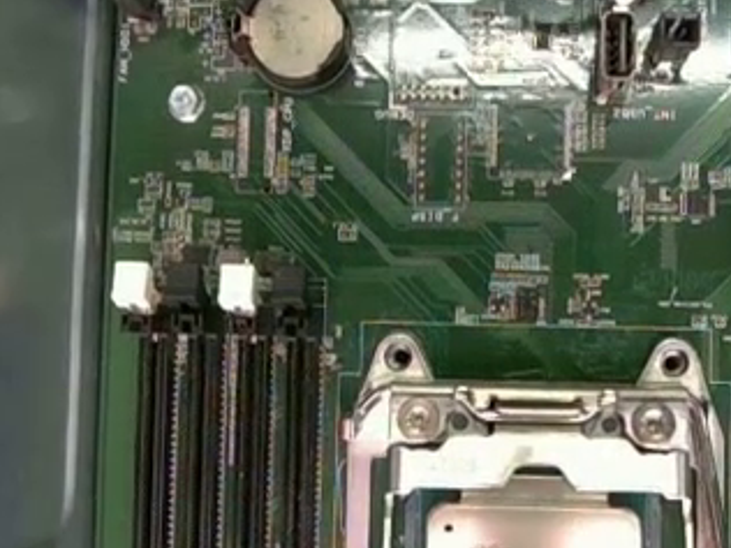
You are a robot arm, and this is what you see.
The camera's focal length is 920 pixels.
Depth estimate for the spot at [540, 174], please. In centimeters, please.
18.7

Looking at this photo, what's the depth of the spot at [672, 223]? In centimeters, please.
18.2

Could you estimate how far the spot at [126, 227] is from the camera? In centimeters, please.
20.0

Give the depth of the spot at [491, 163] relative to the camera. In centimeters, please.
18.9

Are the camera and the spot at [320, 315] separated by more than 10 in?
no

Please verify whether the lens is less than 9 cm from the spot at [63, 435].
no

